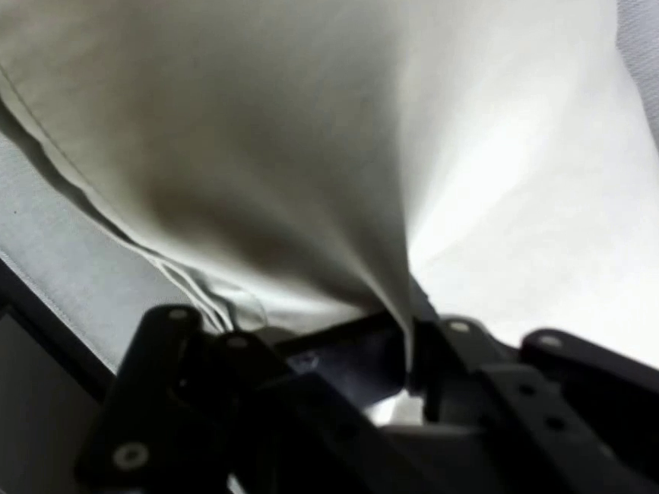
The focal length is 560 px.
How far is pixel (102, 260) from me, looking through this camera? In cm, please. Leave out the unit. 34.6
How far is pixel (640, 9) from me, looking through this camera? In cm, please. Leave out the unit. 32.2
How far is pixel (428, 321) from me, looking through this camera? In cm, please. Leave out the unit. 13.6
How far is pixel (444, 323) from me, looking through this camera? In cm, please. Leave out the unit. 13.4
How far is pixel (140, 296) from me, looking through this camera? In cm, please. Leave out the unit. 35.8
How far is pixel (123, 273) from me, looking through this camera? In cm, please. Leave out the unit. 35.0
